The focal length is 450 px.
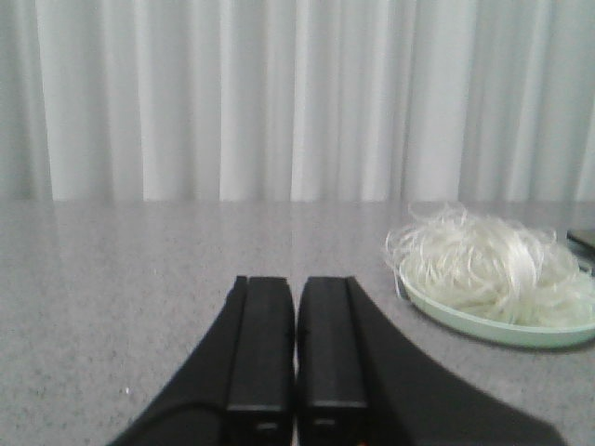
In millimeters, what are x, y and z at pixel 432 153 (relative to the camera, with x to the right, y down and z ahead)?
(241, -87, 819)

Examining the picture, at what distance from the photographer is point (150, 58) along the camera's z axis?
0.744m

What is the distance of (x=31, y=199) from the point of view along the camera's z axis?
0.814 meters

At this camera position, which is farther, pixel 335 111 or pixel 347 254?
pixel 335 111

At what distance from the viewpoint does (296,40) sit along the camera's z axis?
2.478 feet

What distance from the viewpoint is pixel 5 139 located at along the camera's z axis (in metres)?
0.776

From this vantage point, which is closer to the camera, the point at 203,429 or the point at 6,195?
the point at 203,429

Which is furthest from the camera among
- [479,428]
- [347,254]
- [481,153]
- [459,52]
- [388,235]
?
[481,153]

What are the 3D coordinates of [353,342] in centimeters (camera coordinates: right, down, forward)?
(1.1, 2.8, 9.1)

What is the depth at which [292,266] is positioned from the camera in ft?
1.690

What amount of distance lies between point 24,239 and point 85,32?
35.5 cm

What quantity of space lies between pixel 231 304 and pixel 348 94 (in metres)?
0.732

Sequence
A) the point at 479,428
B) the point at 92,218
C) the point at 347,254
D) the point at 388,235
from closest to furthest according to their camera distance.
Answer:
the point at 479,428, the point at 347,254, the point at 388,235, the point at 92,218

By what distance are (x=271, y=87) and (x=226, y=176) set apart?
17.2 centimetres

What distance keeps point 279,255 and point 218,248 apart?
3.19 inches

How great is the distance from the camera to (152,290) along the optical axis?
1.467 ft

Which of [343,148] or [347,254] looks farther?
[343,148]

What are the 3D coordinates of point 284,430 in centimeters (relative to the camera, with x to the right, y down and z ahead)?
(-0.2, 3.6, 7.3)

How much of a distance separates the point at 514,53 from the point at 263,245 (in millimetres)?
560

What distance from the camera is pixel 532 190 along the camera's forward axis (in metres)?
0.850

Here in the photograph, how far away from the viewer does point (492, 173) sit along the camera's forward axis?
2.773ft

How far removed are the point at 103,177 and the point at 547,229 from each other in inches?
28.59

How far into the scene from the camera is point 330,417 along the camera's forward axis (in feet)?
0.247
